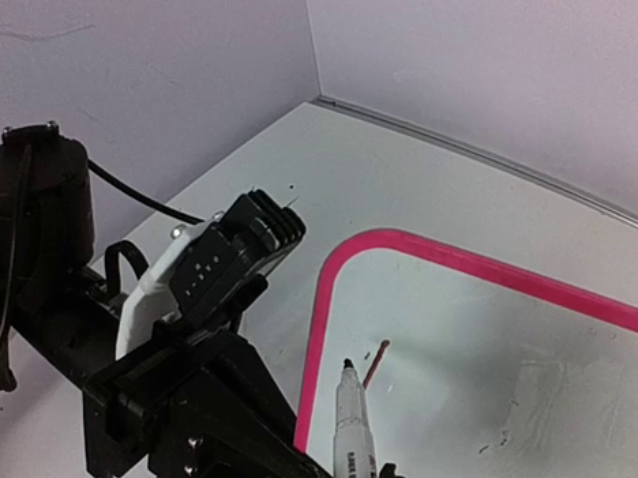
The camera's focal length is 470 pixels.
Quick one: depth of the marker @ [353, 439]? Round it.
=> Roughly 10 cm.
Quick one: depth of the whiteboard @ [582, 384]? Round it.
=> Roughly 12 cm.
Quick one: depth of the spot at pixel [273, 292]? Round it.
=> Roughly 48 cm.
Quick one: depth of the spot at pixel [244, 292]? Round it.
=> Roughly 18 cm.
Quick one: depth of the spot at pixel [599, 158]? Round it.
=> Roughly 49 cm.
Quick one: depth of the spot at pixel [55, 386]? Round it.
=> Roughly 43 cm.
